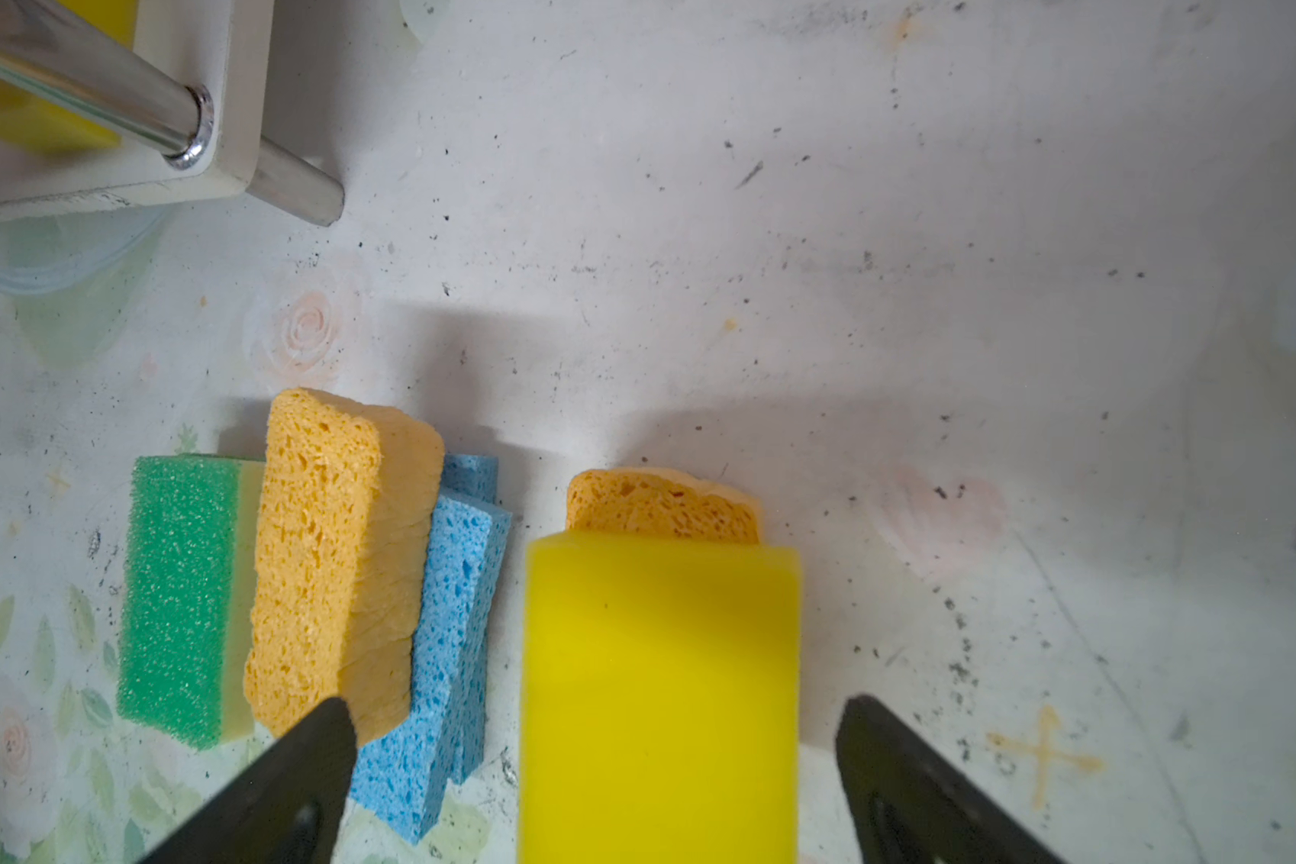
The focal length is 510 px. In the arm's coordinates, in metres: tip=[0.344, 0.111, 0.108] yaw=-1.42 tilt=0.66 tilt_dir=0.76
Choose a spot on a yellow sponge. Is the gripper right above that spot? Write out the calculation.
Yellow sponge: pixel (353, 461)
Where the gripper would land: (648, 660)
Offset right in the image ≈ -0.100 m
Offset up in the image ≈ 0.046 m
Image right, in the arm's axes = (cos(yaw), sin(yaw)) = (cos(-1.42), sin(-1.42)) = (0.150, -0.989)
Image up, in the arm's axes = (-sin(yaw), cos(yaw)) = (0.989, 0.150)
Move = offset right × image right + offset up × image up = -0.100 × (0.150, -0.989) + 0.046 × (0.989, 0.150) = (0.030, 0.106) m
New position = tip + move = (0.344, 0.111) + (0.030, 0.106) = (0.374, 0.217) m
Distance to move = √(0.030² + 0.106²) = 0.110 m
Lined up (within 0.02 m)? 0.110 ≥ 0.02, so no
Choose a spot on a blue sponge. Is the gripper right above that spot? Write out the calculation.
Blue sponge: pixel (404, 763)
Where the gripper would land: (648, 660)
Offset right in the image ≈ -0.106 m
Offset up in the image ≈ -0.060 m
Image right, in the arm's axes = (cos(yaw), sin(yaw)) = (cos(-1.42), sin(-1.42)) = (0.150, -0.989)
Image up, in the arm's axes = (-sin(yaw), cos(yaw)) = (0.989, 0.150)
Move = offset right × image right + offset up × image up = -0.106 × (0.150, -0.989) + (-0.060) × (0.989, 0.150) = (-0.075, 0.096) m
New position = tip + move = (0.344, 0.111) + (-0.075, 0.096) = (0.269, 0.207) m
Distance to move = √((-0.075)² + 0.096²) = 0.122 m
Lined up (within 0.02 m)? 0.122 ≥ 0.02, so no
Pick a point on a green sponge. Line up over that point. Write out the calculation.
Green sponge: pixel (195, 496)
Where the gripper would land: (648, 660)
Offset right in the image ≈ -0.213 m
Offset up in the image ≈ 0.032 m
Image right, in the arm's axes = (cos(yaw), sin(yaw)) = (cos(-1.42), sin(-1.42)) = (0.150, -0.989)
Image up, in the arm's axes = (-sin(yaw), cos(yaw)) = (0.989, 0.150)
Move = offset right × image right + offset up × image up = -0.213 × (0.150, -0.989) + 0.032 × (0.989, 0.150) = (0.000, 0.215) m
New position = tip + move = (0.344, 0.111) + (0.000, 0.215) = (0.344, 0.326) m
Distance to move = √(0.000² + 0.215²) = 0.215 m
Already lined up (within 0.02 m)? 0.215 ≥ 0.02, so no
